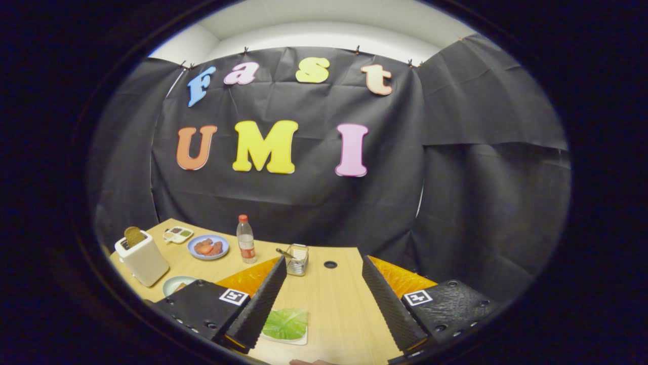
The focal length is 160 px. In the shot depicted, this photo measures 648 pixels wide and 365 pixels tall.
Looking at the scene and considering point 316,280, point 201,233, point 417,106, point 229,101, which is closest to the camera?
point 316,280

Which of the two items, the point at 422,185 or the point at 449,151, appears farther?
the point at 422,185

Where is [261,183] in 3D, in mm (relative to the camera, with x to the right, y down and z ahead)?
(-357, -16, 815)

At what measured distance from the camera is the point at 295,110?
30.44 inches

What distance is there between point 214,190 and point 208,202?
0.315ft

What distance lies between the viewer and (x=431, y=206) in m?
0.739

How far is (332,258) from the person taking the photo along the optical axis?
0.624 metres

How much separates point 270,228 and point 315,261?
37.1 centimetres

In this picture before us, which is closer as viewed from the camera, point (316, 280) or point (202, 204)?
point (316, 280)

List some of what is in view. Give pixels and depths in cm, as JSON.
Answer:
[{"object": "worktop", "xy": [334, 304], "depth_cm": 35.0}]

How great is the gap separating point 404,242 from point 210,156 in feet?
4.279

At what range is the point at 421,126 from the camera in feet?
2.591

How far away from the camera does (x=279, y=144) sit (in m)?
0.793

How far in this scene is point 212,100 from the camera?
2.255 ft

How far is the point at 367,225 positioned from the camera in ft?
2.888

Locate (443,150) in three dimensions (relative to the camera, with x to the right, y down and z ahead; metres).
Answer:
(0.591, -0.211, 0.671)

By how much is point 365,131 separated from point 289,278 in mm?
844

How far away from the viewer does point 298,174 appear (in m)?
0.823
